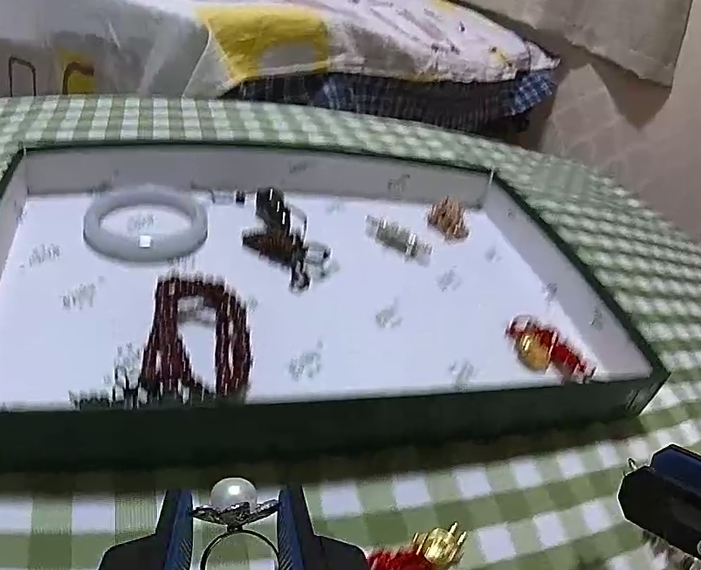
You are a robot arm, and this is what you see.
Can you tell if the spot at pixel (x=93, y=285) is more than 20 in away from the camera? no
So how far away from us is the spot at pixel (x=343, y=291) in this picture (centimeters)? 28.5 cm
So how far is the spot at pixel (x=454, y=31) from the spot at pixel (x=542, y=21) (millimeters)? 479 mm
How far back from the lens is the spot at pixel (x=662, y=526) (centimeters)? 13.6 cm
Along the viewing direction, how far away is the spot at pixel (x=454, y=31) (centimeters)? 126.3 cm
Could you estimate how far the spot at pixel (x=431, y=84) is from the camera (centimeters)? 101.4 cm
